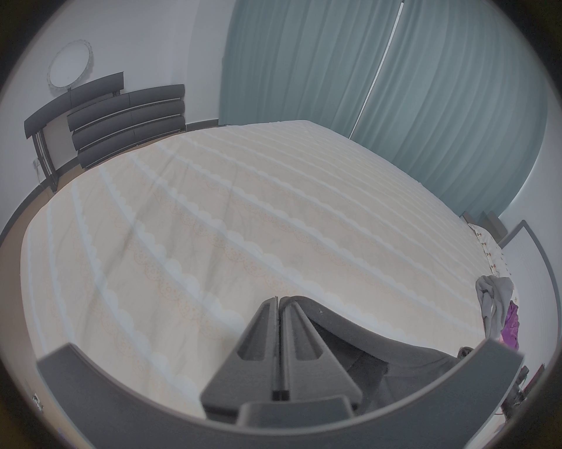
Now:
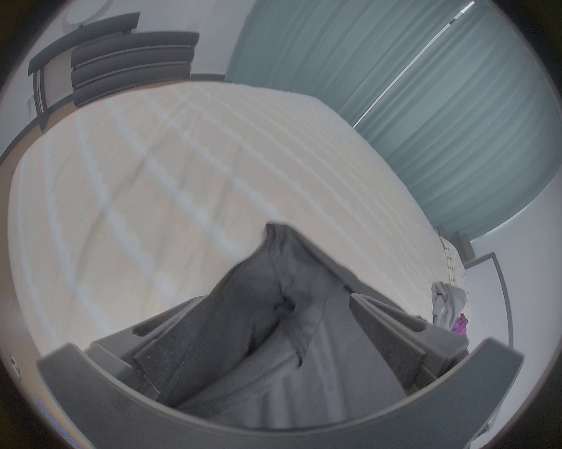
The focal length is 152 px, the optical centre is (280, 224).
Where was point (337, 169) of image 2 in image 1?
[344, 189]
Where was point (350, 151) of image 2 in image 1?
[354, 164]
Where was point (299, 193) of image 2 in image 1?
[305, 232]
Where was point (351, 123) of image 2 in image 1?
[347, 133]
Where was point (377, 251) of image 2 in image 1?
[410, 273]
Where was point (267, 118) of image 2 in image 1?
[259, 154]
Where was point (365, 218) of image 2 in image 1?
[389, 237]
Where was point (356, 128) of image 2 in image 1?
[354, 137]
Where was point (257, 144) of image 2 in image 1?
[250, 185]
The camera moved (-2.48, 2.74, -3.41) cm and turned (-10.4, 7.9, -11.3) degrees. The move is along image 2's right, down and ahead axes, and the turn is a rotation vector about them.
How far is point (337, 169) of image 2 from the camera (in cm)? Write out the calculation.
Match in image 1: (344, 189)
Lens distortion: small
Corrected for the turn = (344, 189) rotated by (10.4, -7.9, 11.3) degrees = (331, 173)
Shift in x = 331 - 337 = -6 px, too small to triangulate
Depth ≈ 37.5 cm
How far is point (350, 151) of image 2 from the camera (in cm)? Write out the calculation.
Match in image 1: (354, 164)
Lens distortion: too large to triangulate
Depth ≈ 53.4 cm
